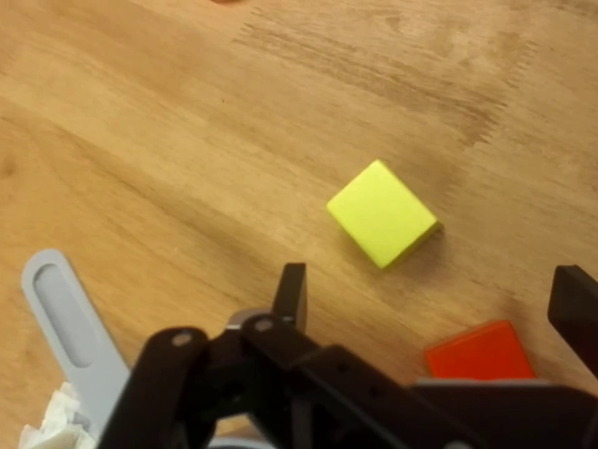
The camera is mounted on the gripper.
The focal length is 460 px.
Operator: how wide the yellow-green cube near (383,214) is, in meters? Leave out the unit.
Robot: 0.03
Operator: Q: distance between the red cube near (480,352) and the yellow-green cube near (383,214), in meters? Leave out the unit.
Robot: 0.06
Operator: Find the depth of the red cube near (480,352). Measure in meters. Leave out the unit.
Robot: 0.17
